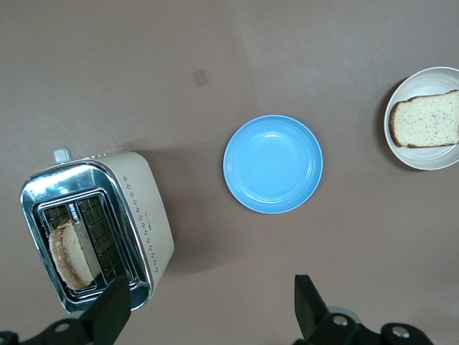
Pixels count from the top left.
**Question:** Hey, in this wrist-cam shot, is the toaster located at [107, 193] down or up from the bread slice located at [423, 121]?
**Answer:** Down.

**Question:** Camera directions only: what left/right, up/down and forward/back move takes the blue plate located at [273, 163] to the toaster located at [107, 193]?
**Answer:** Left: 266 mm; down: 51 mm; back: 164 mm.

**Question:** Is the gripper opening of 400 mm wide enough to fit around the blue plate located at [273, 163]? Yes or no?
**Answer:** Yes.

